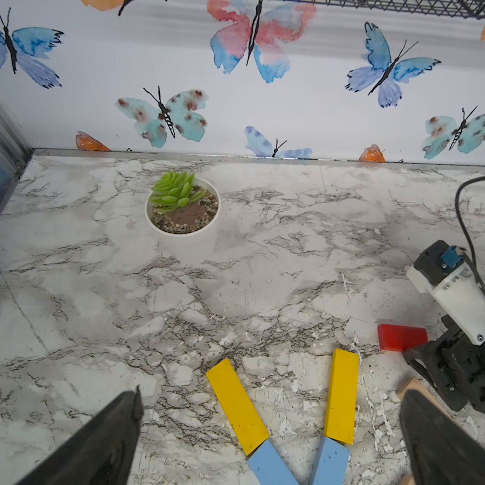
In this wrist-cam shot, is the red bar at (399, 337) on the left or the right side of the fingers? Pretty sure it's right.
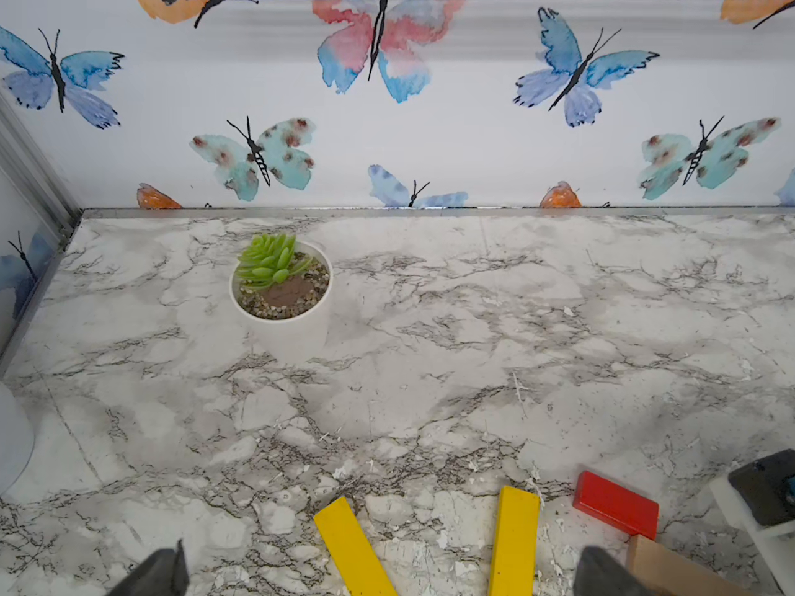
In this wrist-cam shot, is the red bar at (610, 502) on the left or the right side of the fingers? Pretty sure it's right.
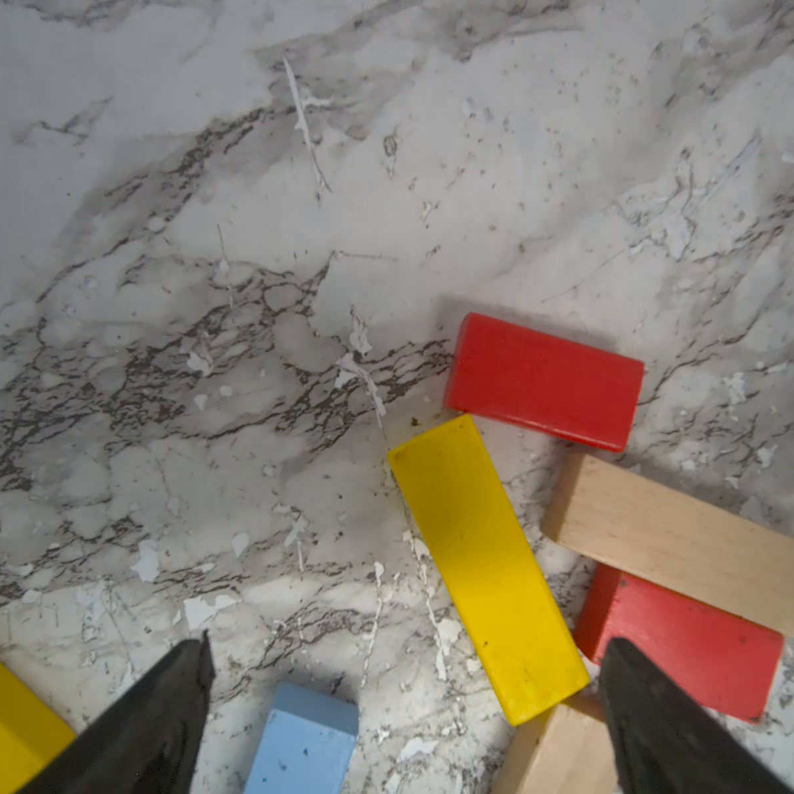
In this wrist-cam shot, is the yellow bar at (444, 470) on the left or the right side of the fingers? Pretty sure it's right.
